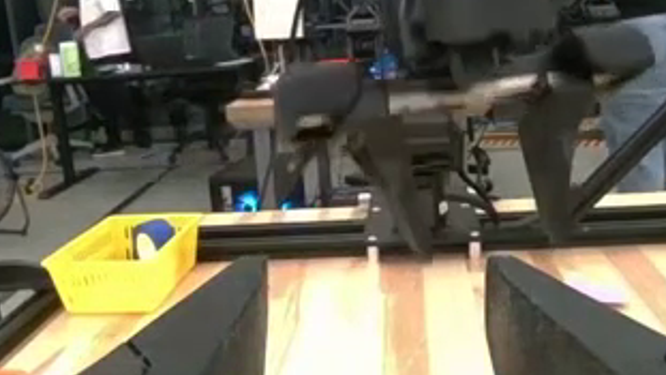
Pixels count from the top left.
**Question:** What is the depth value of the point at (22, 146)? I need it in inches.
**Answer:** 194.1 inches.

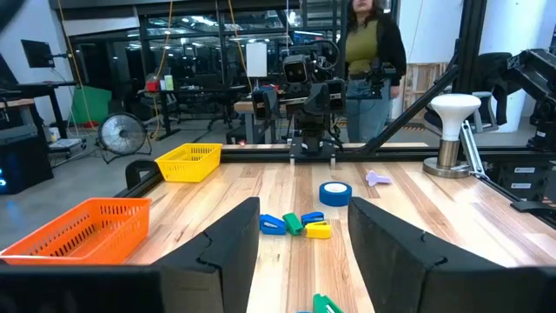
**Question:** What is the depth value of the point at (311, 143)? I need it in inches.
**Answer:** 29.6 inches.

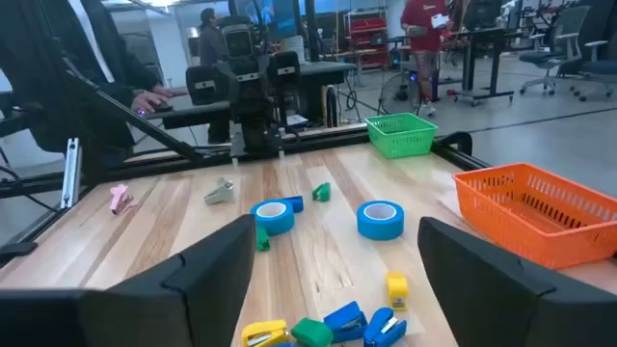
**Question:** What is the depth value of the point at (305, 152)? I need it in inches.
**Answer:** 29.0 inches.

